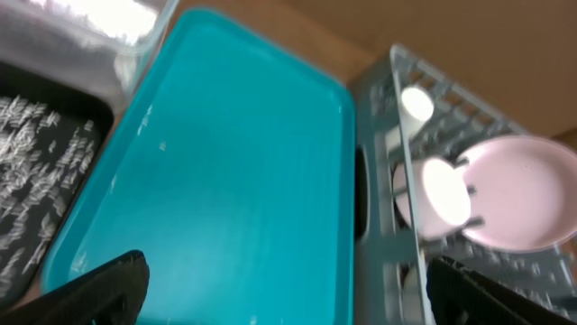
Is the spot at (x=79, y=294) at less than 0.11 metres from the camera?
yes
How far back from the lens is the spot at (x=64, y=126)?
28.0 centimetres
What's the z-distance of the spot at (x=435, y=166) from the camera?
41.0 centimetres
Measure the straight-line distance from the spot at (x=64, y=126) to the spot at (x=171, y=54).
15.3 centimetres
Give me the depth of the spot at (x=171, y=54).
37.1 centimetres
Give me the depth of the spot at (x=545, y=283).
50.0 centimetres
